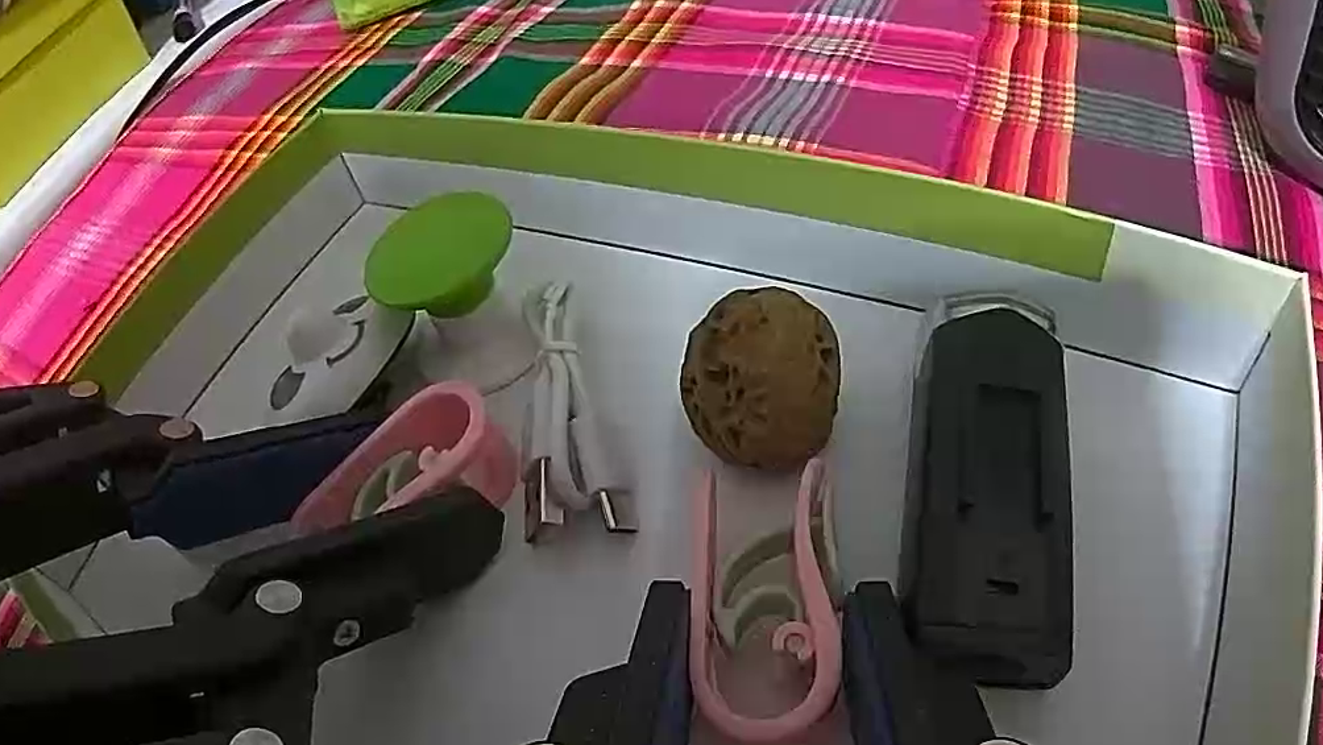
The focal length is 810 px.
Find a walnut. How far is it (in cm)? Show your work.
Location: (762, 356)
Opposite edges: (746, 466), (776, 288)
Size in the image = √((776 - 746)² + (466 - 288)²) = 181 px
Actual size ≈ 3.1 cm
Depth = focal length · actual size / size in the image = 810 · 3.1 / 181 = 13.9 cm
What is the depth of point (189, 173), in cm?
25.7
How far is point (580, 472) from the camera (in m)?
0.14
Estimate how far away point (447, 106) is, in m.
0.24
